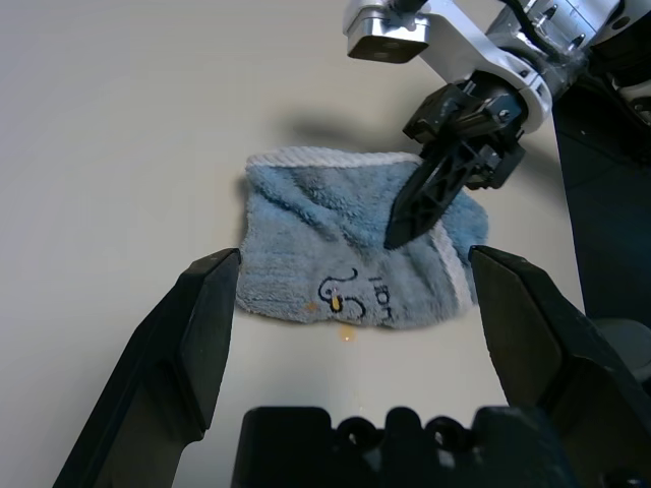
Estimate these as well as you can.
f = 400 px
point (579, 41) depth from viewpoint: 24 cm.
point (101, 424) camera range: 6 cm.
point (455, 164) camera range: 25 cm.
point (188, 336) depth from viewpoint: 8 cm.
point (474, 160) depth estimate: 25 cm.
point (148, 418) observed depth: 7 cm.
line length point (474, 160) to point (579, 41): 10 cm.
